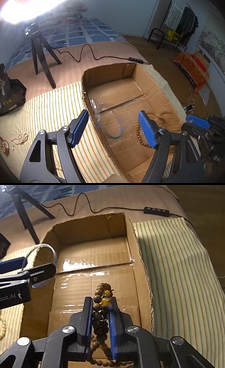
- What is the depth value of the spot at (x=80, y=236)?
- 311 mm
- State how much farther from the camera the spot at (x=202, y=248) is than the spot at (x=11, y=278).
- 153 mm
- Is it the spot at (x=25, y=308) or the spot at (x=164, y=292) that's farther from the camera?
- The spot at (x=164, y=292)
- What's the distance to the spot at (x=117, y=247) from the camera position?
- 297 mm
- Quick one: depth of the spot at (x=193, y=277)?
- 241 mm
- Distance between the spot at (x=25, y=308) and the spot at (x=202, y=248) please
- 347 mm
